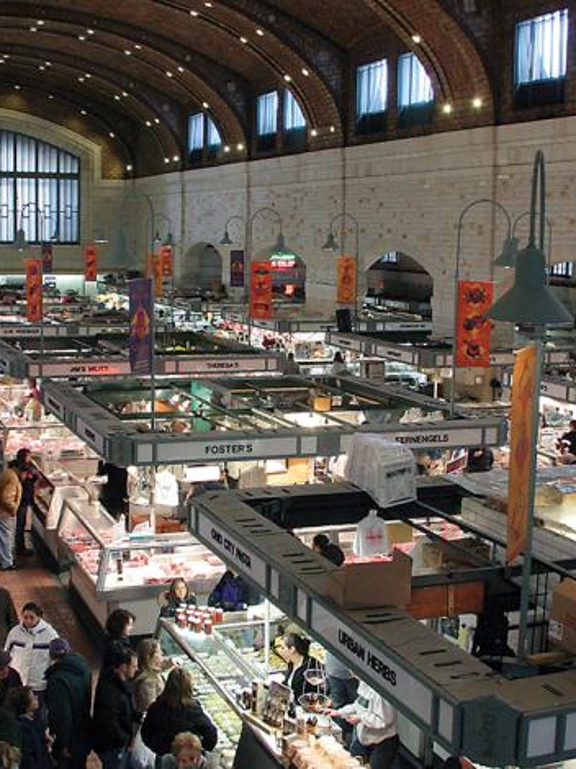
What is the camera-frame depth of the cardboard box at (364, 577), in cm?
543.4
